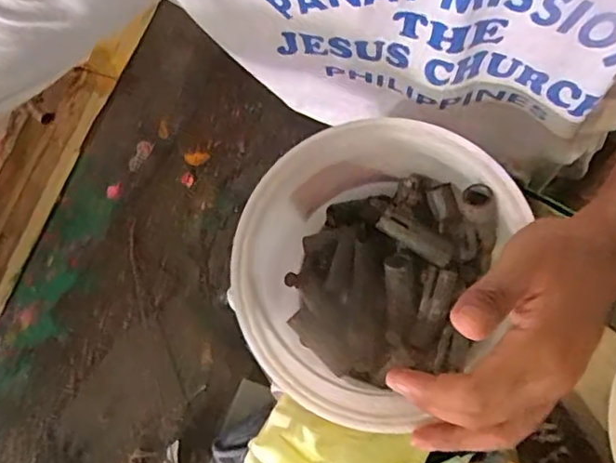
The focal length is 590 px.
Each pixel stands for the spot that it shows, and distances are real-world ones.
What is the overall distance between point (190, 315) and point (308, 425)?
0.16m

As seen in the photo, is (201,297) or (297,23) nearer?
(297,23)

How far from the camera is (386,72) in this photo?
0.41 metres

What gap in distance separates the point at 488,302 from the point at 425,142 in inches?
5.70

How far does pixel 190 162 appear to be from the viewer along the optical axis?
0.59 metres

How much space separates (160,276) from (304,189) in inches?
7.77

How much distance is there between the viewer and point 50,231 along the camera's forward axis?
0.59 meters

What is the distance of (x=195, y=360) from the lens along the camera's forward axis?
0.56 meters

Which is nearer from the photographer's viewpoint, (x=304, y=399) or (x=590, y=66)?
(x=590, y=66)

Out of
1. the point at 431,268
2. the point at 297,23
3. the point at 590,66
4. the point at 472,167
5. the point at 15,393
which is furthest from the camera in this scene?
the point at 15,393

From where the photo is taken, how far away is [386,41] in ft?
1.20

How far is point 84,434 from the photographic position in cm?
55.5

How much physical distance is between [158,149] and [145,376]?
223 millimetres

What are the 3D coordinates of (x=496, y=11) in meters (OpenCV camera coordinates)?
(0.101, -0.117, 0.309)

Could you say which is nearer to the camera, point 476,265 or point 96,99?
point 476,265

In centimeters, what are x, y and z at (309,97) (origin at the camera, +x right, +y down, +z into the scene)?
(0.2, -11.7, 50.5)

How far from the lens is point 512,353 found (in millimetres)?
312

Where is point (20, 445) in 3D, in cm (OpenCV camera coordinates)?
(-26.4, 19.6, 55.2)

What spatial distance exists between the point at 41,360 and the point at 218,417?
180mm

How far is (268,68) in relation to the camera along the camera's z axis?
17.64 inches

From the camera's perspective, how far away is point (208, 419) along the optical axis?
55.2cm

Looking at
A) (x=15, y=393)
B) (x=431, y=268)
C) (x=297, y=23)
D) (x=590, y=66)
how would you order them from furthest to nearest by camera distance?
1. (x=15, y=393)
2. (x=431, y=268)
3. (x=297, y=23)
4. (x=590, y=66)
